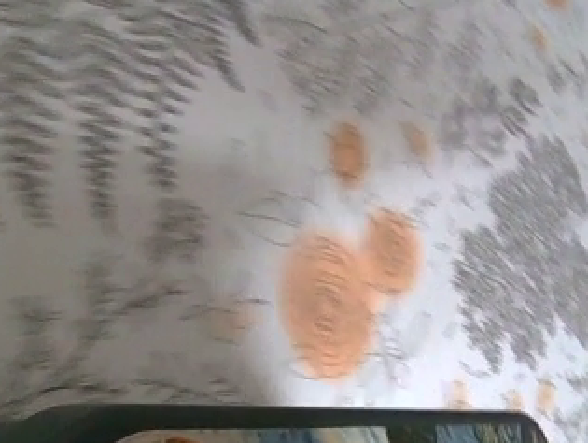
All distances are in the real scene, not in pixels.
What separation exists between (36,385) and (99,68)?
8.2 cm

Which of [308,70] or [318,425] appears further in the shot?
[308,70]

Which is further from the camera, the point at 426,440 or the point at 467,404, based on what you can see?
the point at 467,404

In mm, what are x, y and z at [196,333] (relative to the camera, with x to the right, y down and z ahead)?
(-26, 30, 191)

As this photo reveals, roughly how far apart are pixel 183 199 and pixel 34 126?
0.150 feet

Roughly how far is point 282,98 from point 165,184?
6.0 cm

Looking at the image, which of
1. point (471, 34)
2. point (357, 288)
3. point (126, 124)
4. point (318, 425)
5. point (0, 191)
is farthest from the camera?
point (471, 34)

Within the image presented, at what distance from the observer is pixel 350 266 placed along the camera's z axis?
24.5 centimetres

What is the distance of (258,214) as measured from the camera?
21.8 centimetres

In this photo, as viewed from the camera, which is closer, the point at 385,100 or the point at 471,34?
the point at 385,100

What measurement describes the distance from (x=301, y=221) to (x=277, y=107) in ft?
0.121

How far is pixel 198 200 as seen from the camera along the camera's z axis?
0.201 m

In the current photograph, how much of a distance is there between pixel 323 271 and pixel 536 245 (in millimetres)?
155

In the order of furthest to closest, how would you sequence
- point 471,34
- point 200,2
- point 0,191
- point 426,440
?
point 471,34, point 200,2, point 0,191, point 426,440

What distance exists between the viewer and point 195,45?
21.2cm

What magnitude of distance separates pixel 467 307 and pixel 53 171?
18.4cm

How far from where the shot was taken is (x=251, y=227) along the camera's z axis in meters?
0.214

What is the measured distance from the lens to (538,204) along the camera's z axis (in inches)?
14.19

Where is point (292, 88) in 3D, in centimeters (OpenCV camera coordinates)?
(-0.1, -4.3, 24.0)

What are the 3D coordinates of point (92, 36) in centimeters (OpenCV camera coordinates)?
(-5.2, -4.7, 18.5)

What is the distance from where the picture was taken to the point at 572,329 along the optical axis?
363mm

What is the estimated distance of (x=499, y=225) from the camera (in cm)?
32.8

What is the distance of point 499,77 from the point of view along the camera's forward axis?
0.355 m
